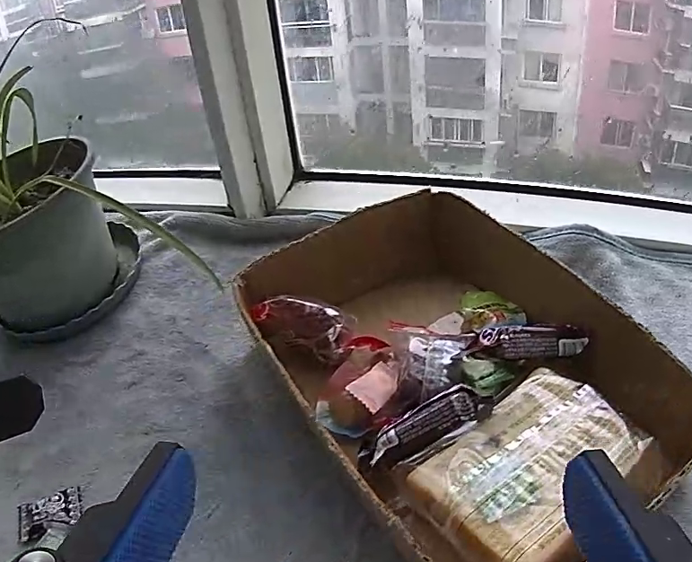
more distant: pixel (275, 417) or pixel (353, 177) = pixel (353, 177)
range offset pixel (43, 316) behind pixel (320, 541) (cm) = 12.7
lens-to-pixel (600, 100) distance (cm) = 38.4
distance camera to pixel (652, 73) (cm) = 35.5
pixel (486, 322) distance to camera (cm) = 34.2
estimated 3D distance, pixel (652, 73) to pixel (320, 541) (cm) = 39.7
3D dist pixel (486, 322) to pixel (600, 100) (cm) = 20.6
